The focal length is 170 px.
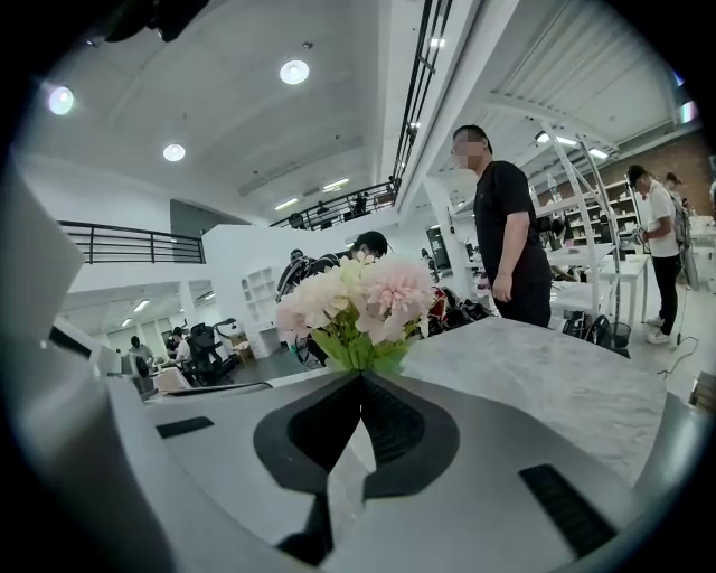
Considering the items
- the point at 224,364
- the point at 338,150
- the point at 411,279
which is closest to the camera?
the point at 411,279

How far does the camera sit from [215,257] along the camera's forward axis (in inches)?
144.69

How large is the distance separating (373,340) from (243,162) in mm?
7197

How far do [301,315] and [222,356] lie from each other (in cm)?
445.9

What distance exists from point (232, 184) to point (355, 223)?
16.951 feet

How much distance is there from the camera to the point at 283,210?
7745 mm

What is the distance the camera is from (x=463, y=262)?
2.41 meters

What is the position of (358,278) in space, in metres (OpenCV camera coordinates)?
(-0.003, -0.008, 0.137)

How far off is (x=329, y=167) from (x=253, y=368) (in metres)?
7.49

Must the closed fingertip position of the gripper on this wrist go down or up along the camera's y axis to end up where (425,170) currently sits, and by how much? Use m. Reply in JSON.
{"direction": "up", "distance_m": 1.976}

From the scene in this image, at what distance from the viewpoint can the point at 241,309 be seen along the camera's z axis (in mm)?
3675

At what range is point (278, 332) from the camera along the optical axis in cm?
386.0

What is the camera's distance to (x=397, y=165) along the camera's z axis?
155.41 inches

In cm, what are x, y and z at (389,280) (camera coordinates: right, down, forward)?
(2.2, -0.6, 13.0)

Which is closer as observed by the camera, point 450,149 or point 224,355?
point 450,149

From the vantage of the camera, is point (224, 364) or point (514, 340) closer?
point (514, 340)

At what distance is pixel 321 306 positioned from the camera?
0.12 meters

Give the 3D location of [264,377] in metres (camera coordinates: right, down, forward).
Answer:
(-1.601, 1.475, 2.349)

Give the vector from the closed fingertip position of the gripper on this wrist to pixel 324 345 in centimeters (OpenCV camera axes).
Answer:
(-3.3, 0.9, 6.9)

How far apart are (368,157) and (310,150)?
2427 mm

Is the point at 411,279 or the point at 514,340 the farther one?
the point at 514,340

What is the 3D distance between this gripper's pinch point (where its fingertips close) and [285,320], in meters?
0.07

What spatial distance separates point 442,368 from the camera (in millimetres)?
423

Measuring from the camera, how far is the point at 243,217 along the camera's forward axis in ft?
20.11

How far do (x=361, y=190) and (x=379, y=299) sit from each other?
5706 mm

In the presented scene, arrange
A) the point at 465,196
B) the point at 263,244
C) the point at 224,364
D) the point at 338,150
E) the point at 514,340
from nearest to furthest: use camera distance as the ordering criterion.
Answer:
the point at 514,340 < the point at 224,364 < the point at 263,244 < the point at 465,196 < the point at 338,150

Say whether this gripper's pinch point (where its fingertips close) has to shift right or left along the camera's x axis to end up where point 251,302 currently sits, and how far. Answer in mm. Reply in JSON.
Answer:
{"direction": "left", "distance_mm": 2679}
